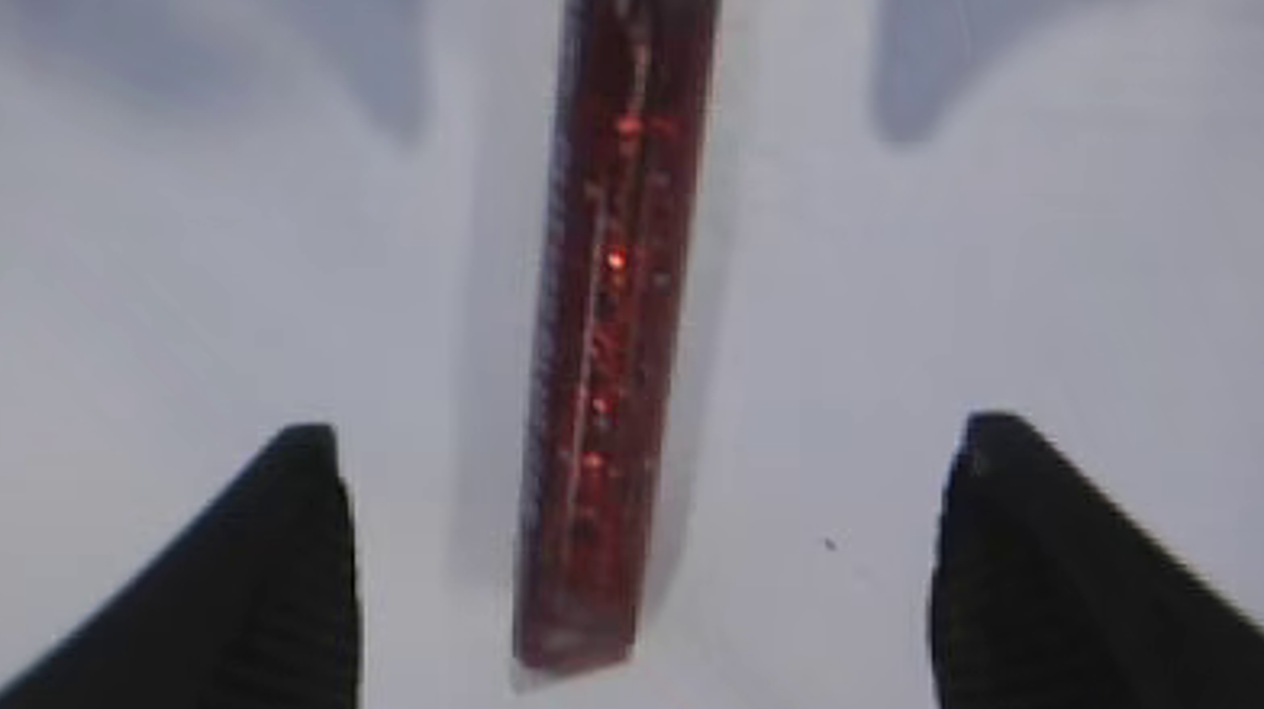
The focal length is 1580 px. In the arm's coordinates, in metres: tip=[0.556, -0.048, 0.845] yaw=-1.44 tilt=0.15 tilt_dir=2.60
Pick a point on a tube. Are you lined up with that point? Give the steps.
Tube: at (630, 162)
Spot straight below the gripper: (666, 204)
Offset right in the image ≈ -0.003 m
Offset up in the image ≈ 0.004 m
Image right, in the arm's axes = (cos(yaw), sin(yaw)) = (cos(-1.44), sin(-1.44)) = (0.130, -0.991)
Image up, in the arm's axes = (-sin(yaw), cos(yaw)) = (0.991, 0.130)
Move = offset right * image right + offset up * image up = -0.003 * (0.130, -0.991) + 0.004 * (0.991, 0.130) = (0.004, 0.003) m
Target = tip + move = (0.556, -0.048) + (0.004, 0.003) = (0.560, -0.045) m
Length of the move = sqrt(0.004^2 + 0.003^2) = 0.005 m
Lined up (within 0.02 m)? 0.005 < 0.02, so yes
